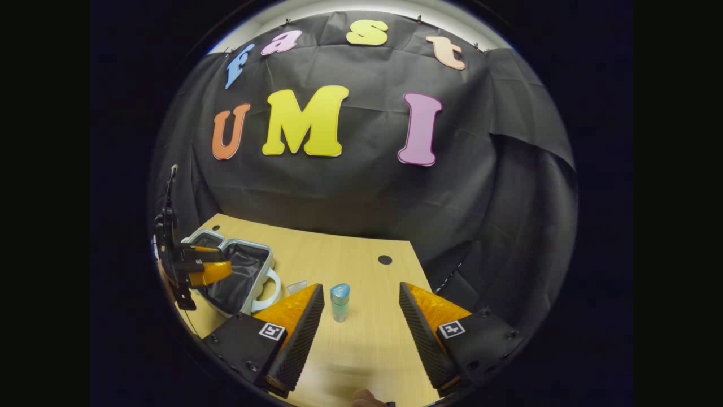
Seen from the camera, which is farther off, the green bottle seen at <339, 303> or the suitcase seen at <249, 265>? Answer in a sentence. Of the green bottle seen at <339, 303> and the suitcase seen at <249, 265>, the more remote from the camera is the suitcase.
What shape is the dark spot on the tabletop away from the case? It is round, like a flat disc.
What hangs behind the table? A black cloth backdrop with colourful letters on it hangs behind the table.
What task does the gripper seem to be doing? Probably picking up a small bottle
